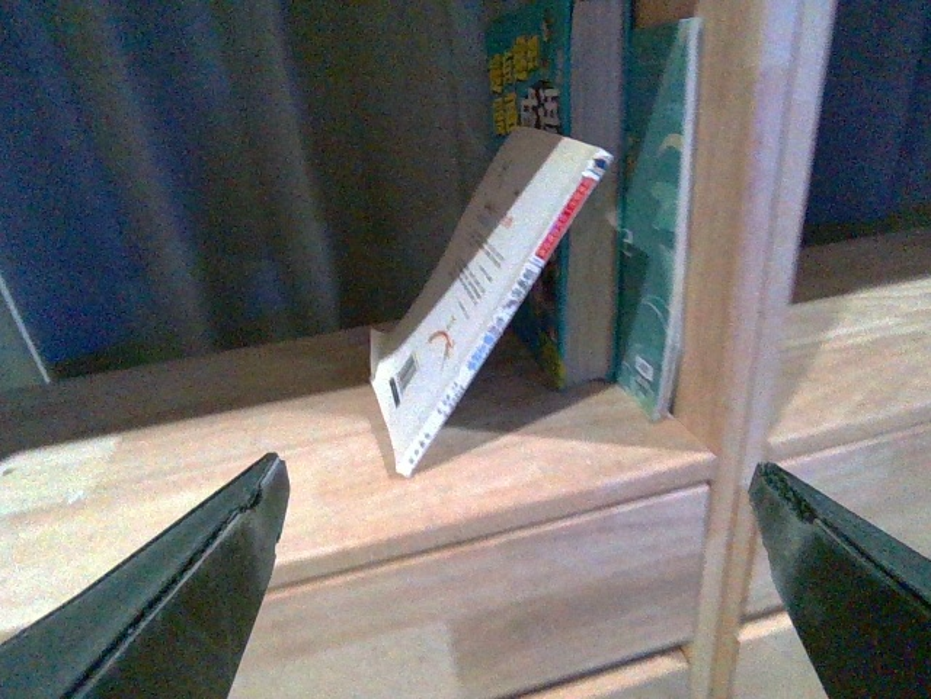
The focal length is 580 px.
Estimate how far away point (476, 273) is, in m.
0.350
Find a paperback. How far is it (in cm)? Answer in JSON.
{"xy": [486, 291], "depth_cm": 32.6}
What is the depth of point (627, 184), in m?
0.348
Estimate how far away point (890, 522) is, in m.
0.406
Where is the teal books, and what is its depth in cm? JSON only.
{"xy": [655, 261], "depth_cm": 33.5}
